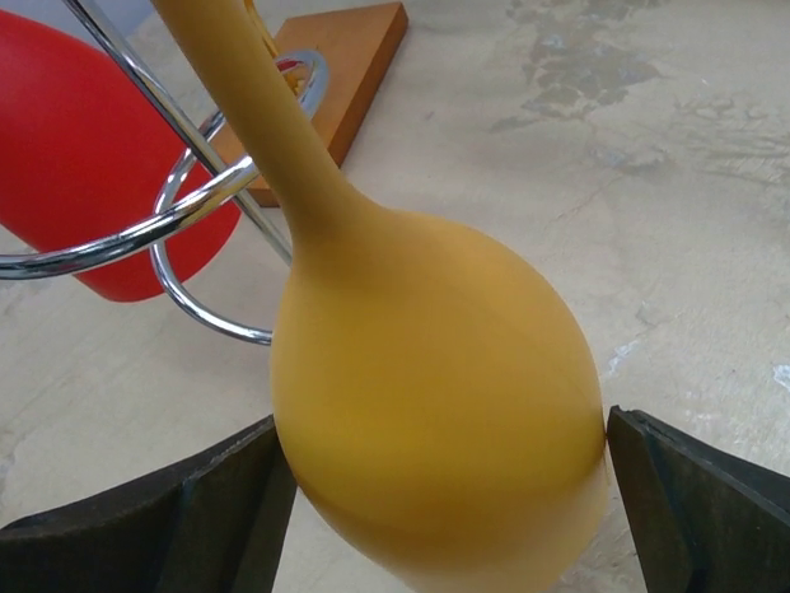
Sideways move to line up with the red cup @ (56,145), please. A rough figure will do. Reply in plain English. To line the gripper up with the red cup @ (56,145), it needs to move 14 centimetres to the left.
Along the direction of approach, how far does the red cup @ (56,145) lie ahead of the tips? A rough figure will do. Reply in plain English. For the fingertips to be even with the red cup @ (56,145), the arm must advance 10 centimetres.
